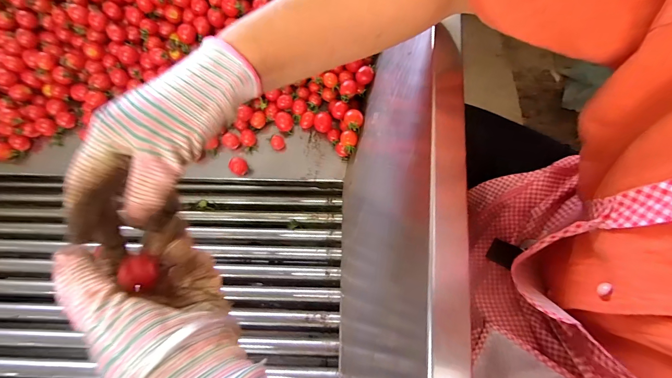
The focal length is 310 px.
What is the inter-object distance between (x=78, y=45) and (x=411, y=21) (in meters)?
0.553

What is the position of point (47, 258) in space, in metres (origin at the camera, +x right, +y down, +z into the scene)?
(-0.425, 0.102, 0.458)

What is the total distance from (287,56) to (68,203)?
185 mm

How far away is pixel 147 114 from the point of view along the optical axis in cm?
20.5

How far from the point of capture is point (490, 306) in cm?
42.8

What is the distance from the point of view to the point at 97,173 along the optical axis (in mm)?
211

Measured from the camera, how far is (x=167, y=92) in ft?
0.686

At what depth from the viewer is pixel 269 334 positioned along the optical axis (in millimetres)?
385

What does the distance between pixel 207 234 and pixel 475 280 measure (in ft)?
1.356

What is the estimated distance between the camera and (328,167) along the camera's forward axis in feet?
1.641

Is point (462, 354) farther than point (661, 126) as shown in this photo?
Yes

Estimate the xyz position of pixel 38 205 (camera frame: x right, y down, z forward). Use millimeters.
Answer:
(-501, 29, 523)

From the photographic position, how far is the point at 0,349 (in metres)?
0.377

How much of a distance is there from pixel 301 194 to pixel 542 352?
15.28 inches

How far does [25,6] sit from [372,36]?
0.577 m

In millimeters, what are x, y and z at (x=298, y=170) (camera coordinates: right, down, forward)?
(-61, -29, 498)

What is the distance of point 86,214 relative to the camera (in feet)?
0.719

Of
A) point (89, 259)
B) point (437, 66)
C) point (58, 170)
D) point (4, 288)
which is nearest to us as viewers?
point (89, 259)

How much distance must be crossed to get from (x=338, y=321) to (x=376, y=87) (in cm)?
32.2

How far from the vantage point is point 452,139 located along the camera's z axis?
366mm

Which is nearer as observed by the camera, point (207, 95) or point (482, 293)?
point (207, 95)

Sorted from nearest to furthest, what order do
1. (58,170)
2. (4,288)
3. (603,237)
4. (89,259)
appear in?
(89,259), (603,237), (4,288), (58,170)
